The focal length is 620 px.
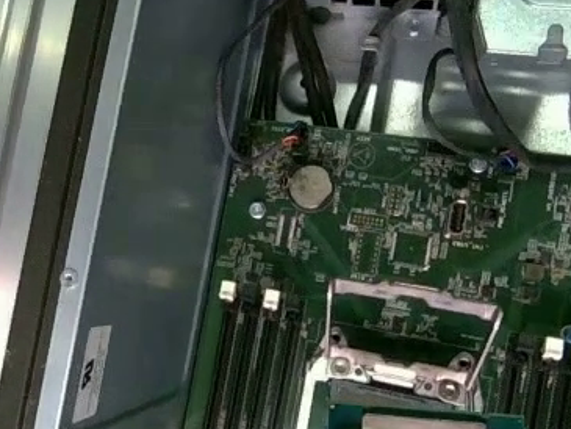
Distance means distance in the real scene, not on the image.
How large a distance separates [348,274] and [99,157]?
160 millimetres

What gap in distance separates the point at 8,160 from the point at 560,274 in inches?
11.41

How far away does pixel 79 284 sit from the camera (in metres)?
0.151

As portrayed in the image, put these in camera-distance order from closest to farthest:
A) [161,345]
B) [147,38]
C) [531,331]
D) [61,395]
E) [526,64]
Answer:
1. [61,395]
2. [147,38]
3. [526,64]
4. [161,345]
5. [531,331]

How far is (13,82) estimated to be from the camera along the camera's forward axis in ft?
1.148

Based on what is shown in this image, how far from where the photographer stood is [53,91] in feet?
1.134

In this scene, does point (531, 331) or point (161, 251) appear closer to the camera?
point (161, 251)

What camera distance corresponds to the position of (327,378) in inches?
11.04

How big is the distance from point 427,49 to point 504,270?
0.362ft

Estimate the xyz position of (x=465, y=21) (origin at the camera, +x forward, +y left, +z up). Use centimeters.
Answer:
(22.2, -6.0, 6.5)

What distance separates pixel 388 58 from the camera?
0.312 meters

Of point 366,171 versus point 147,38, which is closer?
point 147,38

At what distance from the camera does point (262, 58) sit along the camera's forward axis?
0.323 metres

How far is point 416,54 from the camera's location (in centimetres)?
31.1

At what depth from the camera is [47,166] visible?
15.5 cm

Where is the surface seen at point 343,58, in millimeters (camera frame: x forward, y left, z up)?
(318, -28, 77)

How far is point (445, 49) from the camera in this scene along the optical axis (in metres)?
0.307

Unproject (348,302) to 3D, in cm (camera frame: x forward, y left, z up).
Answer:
(28.7, -2.8, -4.0)

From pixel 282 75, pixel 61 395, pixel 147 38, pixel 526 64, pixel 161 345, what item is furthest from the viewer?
pixel 282 75

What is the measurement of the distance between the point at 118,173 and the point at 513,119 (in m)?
0.196

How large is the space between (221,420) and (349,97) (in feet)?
0.550

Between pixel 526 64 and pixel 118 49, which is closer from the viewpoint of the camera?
pixel 118 49

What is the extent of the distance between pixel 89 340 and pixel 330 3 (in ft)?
0.676
